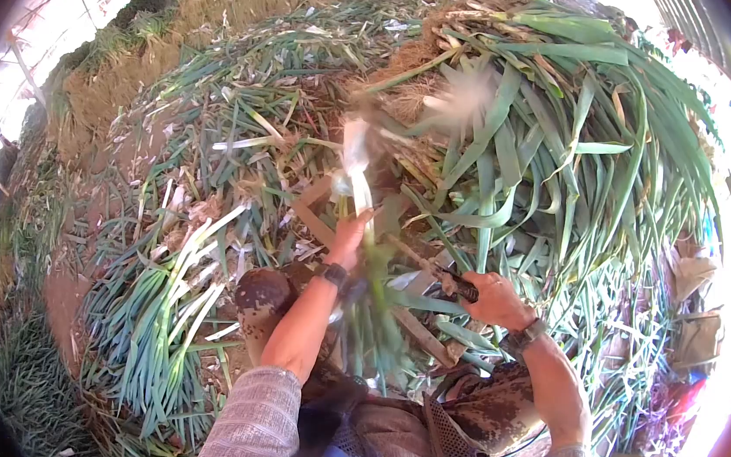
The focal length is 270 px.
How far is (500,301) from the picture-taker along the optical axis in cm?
39.0

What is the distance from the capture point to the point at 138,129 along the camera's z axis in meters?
1.20

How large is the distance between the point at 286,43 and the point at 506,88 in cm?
138.7

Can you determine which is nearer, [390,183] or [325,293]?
[325,293]

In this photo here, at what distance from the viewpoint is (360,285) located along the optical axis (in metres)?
0.49

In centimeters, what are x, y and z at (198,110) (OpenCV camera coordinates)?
(-95.2, -67.4, 120.1)

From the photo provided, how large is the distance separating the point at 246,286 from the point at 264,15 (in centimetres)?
230.0

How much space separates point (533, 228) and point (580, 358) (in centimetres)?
72.6

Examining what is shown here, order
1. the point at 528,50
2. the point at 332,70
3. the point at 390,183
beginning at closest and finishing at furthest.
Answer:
the point at 528,50
the point at 390,183
the point at 332,70

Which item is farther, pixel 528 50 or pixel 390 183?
pixel 390 183

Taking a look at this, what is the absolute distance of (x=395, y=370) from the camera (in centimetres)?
78.6

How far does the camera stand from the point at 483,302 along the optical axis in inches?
15.93

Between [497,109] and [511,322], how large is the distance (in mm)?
358

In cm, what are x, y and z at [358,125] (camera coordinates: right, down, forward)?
(-1.6, -23.1, 57.3)

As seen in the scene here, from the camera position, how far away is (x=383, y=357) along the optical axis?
79.8 centimetres

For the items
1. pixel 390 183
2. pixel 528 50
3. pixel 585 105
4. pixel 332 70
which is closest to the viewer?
pixel 585 105

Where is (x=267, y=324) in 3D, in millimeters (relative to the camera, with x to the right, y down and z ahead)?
(-159, 157, 398)

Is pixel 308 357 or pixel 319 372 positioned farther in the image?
pixel 319 372

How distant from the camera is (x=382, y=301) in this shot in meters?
0.52

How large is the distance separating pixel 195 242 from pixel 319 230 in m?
0.50

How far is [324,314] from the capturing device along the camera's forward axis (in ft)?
1.38

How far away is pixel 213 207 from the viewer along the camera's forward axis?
2.881 feet

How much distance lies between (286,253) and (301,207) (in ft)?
1.04
